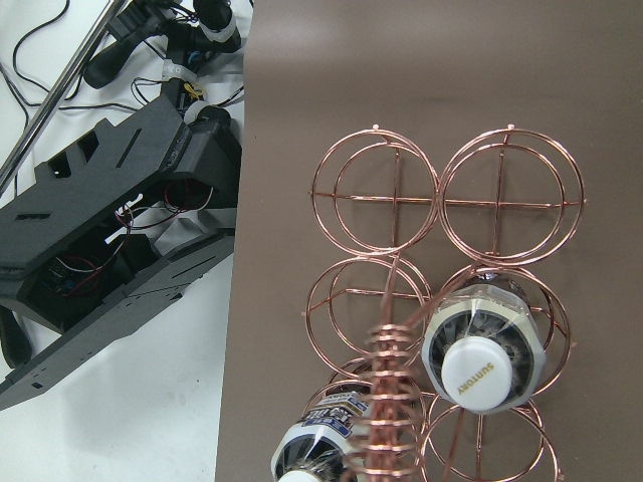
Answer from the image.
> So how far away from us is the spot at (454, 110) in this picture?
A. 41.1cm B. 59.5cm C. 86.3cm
A.
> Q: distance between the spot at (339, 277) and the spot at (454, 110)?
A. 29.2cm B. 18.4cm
B.
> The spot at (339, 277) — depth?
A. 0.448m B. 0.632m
A.
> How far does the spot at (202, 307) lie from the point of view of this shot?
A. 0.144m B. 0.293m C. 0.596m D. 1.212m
C.
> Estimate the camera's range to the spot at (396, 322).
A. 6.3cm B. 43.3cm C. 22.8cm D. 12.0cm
B.
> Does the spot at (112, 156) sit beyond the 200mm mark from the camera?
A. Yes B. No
A.
